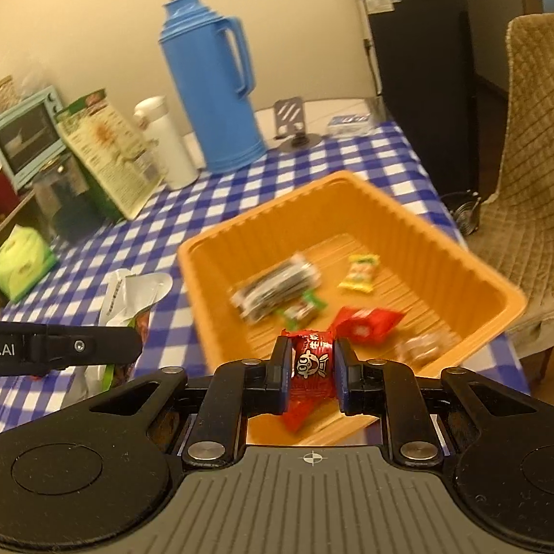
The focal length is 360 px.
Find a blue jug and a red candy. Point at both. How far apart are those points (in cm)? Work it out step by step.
Blue jug: at (214, 87), depth ≈ 58.1 cm
Red candy: at (360, 325), depth ≈ 29.4 cm
Gap in the image plane ≈ 42.1 cm
Depth gap = 58.1 - 29.4 = 28.7 cm
Distance = sqrt(gap in the image plane^2 + depth gap^2) = sqrt(42.1^2 + 28.7^2) = 51.0 cm
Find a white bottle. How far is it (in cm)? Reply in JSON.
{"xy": [174, 163], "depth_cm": 64.0}
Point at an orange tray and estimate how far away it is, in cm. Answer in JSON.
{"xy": [338, 215], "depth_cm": 42.7}
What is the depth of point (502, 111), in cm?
242.8
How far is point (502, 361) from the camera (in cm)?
26.1
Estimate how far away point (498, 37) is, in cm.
227.1
